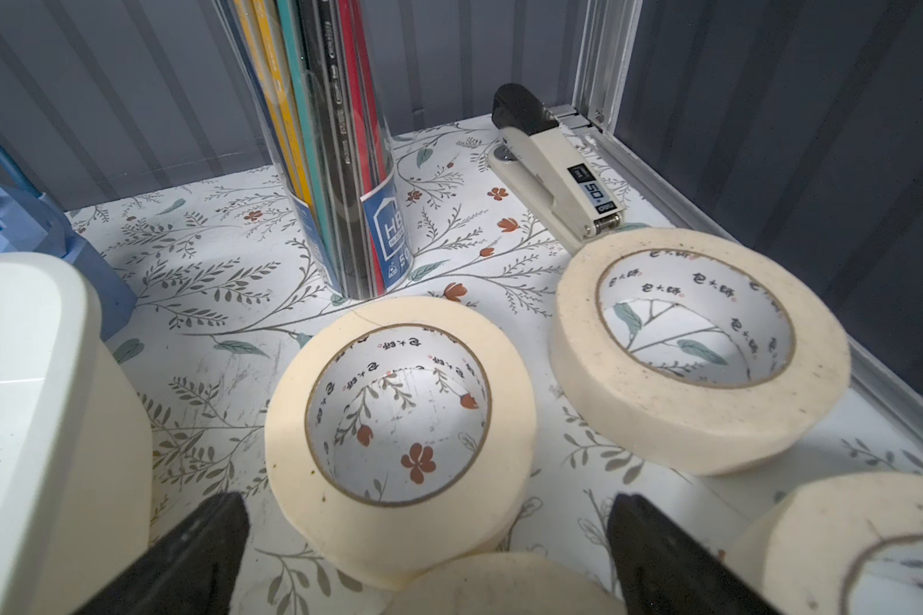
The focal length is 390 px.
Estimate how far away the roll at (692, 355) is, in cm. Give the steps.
Physical span ≈ 11.7 cm
Endpoints: (642, 457), (746, 248)
Span in pixels = √((746 − 642)² + (457 − 248)²) = 233 px
Distance = focal length × physical span / span in pixels = 390 × 11.7 / 233 = 19.6 cm
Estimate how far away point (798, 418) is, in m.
0.147
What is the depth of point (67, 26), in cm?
33.4
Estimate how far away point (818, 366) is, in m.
0.159
